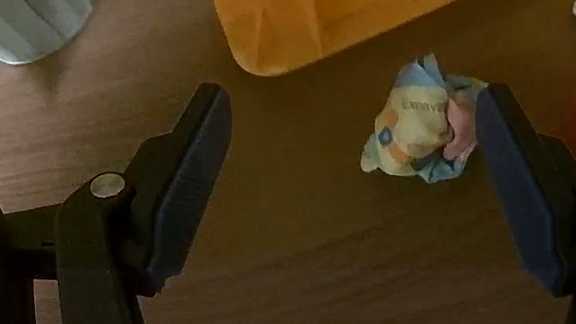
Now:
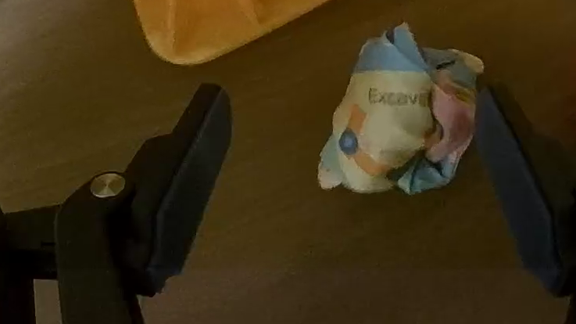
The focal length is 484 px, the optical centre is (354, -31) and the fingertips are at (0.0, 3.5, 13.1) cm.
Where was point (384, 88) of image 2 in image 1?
[413, 99]
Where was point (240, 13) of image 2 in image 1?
[309, 39]
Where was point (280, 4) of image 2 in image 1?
[341, 34]
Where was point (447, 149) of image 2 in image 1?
[458, 149]
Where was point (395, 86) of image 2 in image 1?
[421, 97]
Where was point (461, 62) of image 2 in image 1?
[476, 86]
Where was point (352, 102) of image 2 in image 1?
[390, 109]
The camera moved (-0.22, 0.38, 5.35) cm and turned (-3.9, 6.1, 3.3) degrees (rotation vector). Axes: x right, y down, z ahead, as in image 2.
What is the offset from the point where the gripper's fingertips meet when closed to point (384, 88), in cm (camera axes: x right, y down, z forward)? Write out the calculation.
Same point in image 1: (413, 99)
Lens distortion: too large to triangulate
Depth ≈ 12.8 cm
Right of the camera = (x - centre x) · depth / focal length = (384 - 354) · 12.8 / 484 = 0.8 cm
Down from the camera = (y - centre y) · depth / focal length = (88 - (-31)) · 12.8 / 484 = 3.1 cm
From the fingertips = (right, down, depth) - fingertips = (0.8, 3.1, 12.8) - (0.0, 3.5, 13.1) = (0.8, -0.4, -0.3) cm
If I closed now, would that point be between the fingertips? yes
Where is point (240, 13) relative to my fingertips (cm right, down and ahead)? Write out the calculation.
Same point in image 1: (309, 39)
Lens distortion: too large to triangulate
Depth ≈ 17.8 cm
Right of the camera = (x - centre x) · depth / focal length = (240 - 354) · 17.8 / 484 = -4.2 cm
Down from the camera = (y - centre y) · depth / focal length = (13 - (-31)) · 17.8 / 484 = 1.6 cm
From the fingertips = (right, down, depth) - fingertips = (-4.2, 1.6, 17.8) - (0.0, 3.5, 13.1) = (-4.2, -1.9, 4.7) cm
If I closed now, would that point be between the fingertips? no
